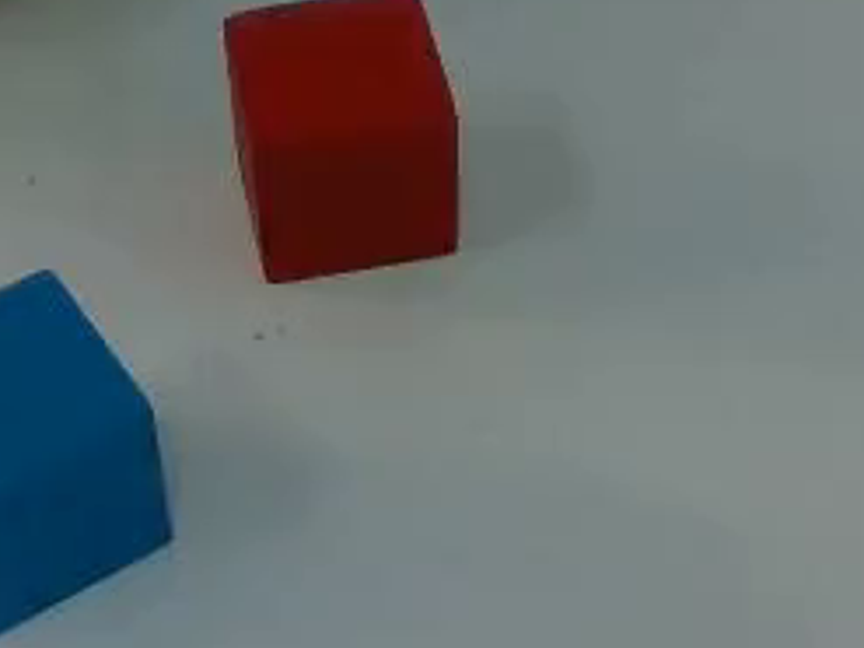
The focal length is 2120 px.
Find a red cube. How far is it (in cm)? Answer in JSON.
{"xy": [344, 106], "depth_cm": 50.1}
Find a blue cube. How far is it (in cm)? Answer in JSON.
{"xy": [8, 425], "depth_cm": 44.8}
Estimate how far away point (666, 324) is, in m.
0.52
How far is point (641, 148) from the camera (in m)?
0.56
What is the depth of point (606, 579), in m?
0.47
